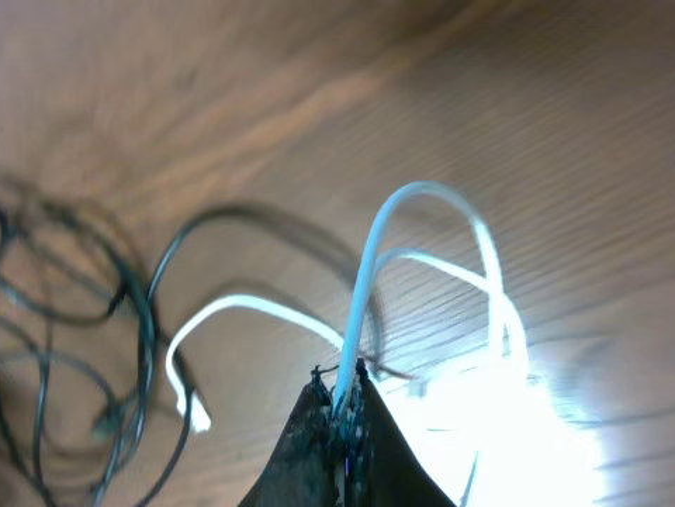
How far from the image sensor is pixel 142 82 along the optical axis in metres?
0.289

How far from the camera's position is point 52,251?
32.2 cm

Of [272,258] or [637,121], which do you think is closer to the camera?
[637,121]

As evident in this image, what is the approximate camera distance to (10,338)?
34.1 centimetres

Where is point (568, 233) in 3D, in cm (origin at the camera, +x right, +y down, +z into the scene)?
(12.4, -1.1, 24.6)

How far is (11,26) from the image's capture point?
30.5cm

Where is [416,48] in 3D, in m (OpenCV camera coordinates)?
(0.044, -0.113, 0.251)

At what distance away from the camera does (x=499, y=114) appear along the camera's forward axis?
0.246 meters

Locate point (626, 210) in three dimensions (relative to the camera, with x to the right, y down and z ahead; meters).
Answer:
(0.150, -0.022, 0.239)

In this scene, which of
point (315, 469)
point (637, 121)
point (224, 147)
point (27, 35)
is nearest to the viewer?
point (315, 469)

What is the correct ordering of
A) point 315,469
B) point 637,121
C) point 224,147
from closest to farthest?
point 315,469, point 637,121, point 224,147

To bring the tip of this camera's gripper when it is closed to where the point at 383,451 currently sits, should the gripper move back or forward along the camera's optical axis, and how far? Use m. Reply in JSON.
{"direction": "back", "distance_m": 0.030}

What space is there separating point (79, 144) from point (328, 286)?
7.75 inches

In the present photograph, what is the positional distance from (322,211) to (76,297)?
0.193 meters

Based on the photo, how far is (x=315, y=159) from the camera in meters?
0.271

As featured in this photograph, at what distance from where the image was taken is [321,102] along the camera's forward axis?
0.872ft

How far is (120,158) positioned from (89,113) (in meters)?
0.038

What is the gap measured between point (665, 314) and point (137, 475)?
1.172ft

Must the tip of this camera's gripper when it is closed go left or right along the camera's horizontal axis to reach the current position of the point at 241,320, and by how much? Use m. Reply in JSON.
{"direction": "left", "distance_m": 0.061}

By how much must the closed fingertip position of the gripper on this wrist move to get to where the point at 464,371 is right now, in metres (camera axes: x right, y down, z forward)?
(0.076, 0.034, 0.173)

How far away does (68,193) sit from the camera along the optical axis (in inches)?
12.30

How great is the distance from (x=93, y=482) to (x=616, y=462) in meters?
0.357

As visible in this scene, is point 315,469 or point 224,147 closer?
point 315,469

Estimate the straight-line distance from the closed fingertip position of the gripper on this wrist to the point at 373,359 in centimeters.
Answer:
18.9

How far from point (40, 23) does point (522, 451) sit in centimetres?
41.2

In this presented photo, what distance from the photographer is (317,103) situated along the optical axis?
0.875 feet

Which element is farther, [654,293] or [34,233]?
[34,233]
